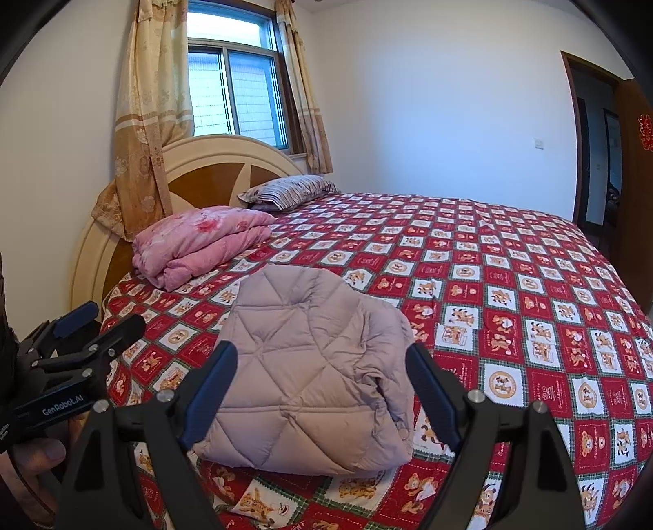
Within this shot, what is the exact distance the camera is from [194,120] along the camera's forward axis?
1.07 metres

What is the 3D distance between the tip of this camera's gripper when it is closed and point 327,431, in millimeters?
145

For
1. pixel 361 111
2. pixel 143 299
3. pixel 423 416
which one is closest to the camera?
pixel 423 416

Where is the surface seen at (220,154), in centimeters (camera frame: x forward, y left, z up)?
(125.0, 57.2, 71.9)

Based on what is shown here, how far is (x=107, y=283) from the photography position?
2.759ft

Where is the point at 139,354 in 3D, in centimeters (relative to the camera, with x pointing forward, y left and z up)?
(44.4, 40.6, -17.3)

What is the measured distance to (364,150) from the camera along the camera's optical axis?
7.097 ft

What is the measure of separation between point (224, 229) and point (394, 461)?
864 millimetres

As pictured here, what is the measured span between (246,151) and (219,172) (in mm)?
259

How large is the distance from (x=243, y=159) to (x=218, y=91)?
595 millimetres

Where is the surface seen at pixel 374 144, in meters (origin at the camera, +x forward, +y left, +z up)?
(2.090, -0.528, 1.263)

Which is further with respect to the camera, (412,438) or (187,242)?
(187,242)

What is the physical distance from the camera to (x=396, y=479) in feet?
0.69

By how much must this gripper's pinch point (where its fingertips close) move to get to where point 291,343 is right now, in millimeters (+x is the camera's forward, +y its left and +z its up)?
(173, 34, -45)

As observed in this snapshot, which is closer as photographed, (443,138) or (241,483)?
(241,483)

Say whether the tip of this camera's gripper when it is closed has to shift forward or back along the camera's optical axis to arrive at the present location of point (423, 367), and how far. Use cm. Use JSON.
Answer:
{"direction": "back", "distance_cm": 2.8}

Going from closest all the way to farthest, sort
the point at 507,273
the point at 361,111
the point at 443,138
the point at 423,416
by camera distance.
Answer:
the point at 423,416
the point at 507,273
the point at 443,138
the point at 361,111

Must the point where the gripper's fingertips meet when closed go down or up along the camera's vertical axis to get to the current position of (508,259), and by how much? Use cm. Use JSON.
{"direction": "up", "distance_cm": 9.2}

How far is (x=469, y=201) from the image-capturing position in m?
1.23

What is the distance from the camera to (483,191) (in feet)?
5.89

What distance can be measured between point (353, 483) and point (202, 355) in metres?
0.36

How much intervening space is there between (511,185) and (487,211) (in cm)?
112.6

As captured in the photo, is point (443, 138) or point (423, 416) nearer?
point (423, 416)

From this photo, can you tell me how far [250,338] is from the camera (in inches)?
13.10

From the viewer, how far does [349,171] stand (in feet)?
7.66

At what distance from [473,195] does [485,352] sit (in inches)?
81.81

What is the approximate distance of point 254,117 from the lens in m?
1.61
